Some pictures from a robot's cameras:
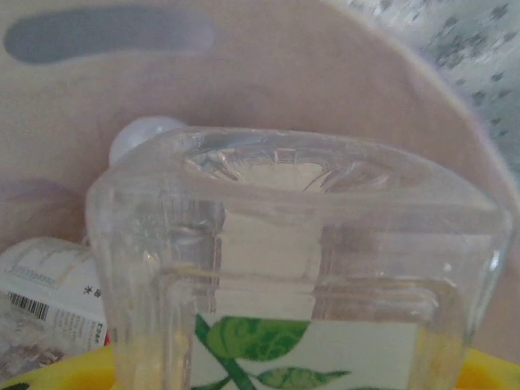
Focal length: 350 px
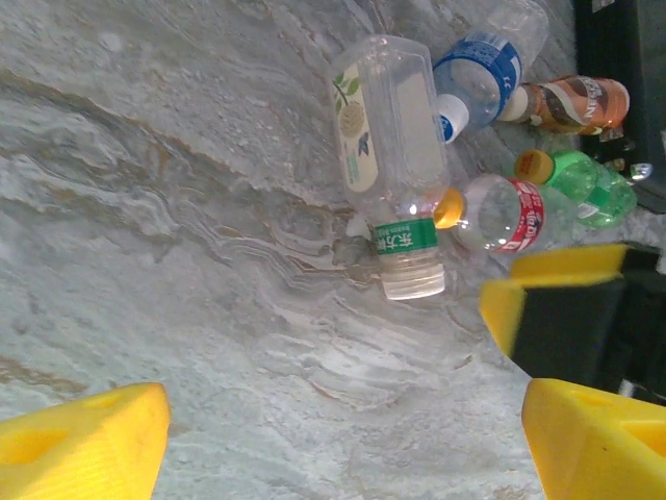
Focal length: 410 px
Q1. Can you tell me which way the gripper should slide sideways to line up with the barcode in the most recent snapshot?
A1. right

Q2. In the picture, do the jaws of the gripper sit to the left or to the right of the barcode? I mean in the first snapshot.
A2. right

